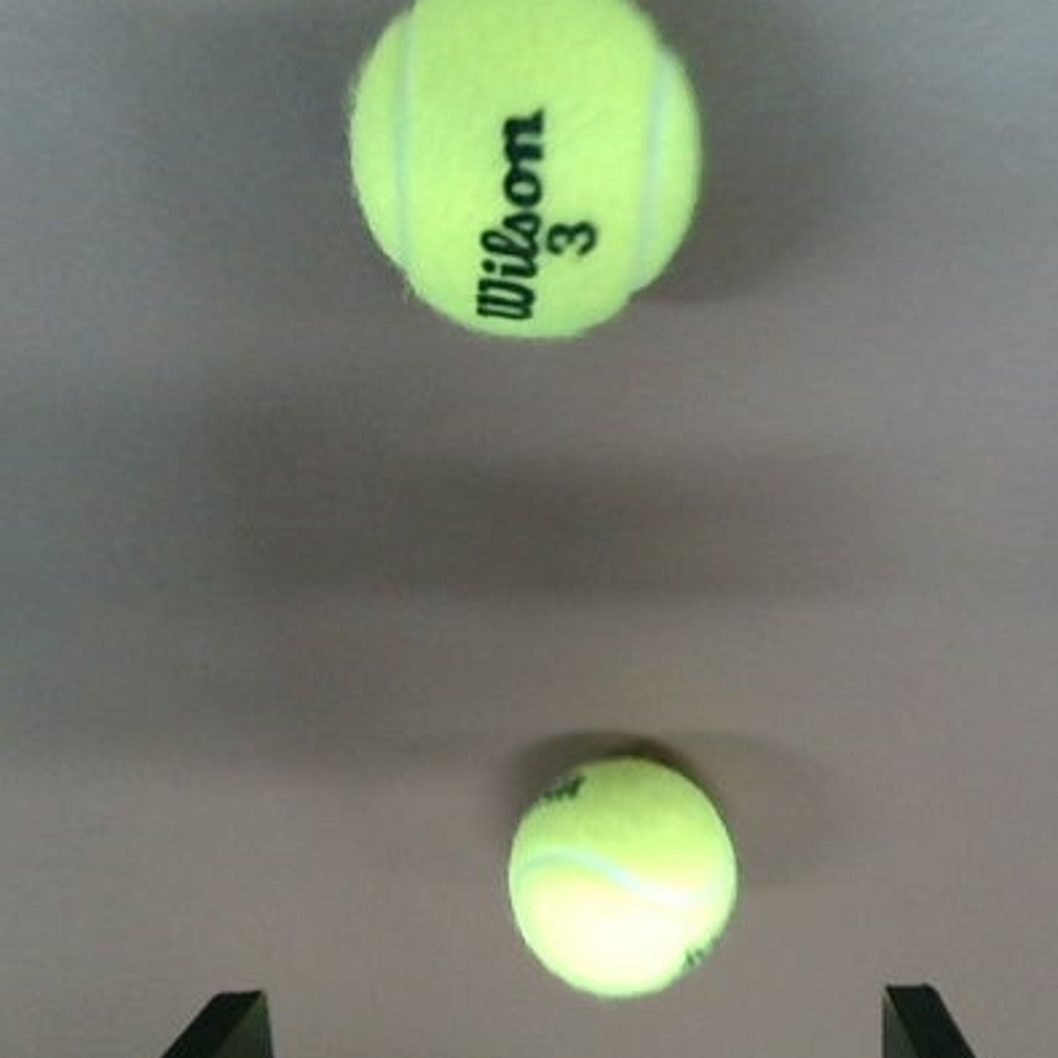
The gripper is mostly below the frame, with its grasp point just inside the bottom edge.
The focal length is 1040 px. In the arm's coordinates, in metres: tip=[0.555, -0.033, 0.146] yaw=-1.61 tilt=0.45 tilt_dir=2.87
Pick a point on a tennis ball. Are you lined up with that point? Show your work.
Tennis ball: at (523, 119)
Where the gripper would land: (661, 567)
Gap right in the picture ≈ -0.020 m
Gap up in the picture ≈ 0.119 m
Picture right, in the arm's axes = (cos(yaw), sin(yaw)) = (cos(-1.61), sin(-1.61)) = (-0.039, -0.999)
Picture up, in the arm's axes = (-sin(yaw), cos(yaw)) = (0.999, -0.039)
Move = gap right × picture right + gap up × picture up = -0.020 × (-0.039, -0.999) + 0.119 × (0.999, -0.039) = (0.120, 0.015) m
New position = tip + move = (0.555, -0.033) + (0.120, 0.015) = (0.675, -0.018) m
Distance to move = √(0.120² + 0.015²) = 0.121 m
Lined up (within 0.02 m)? 0.121 ≥ 0.02, so no
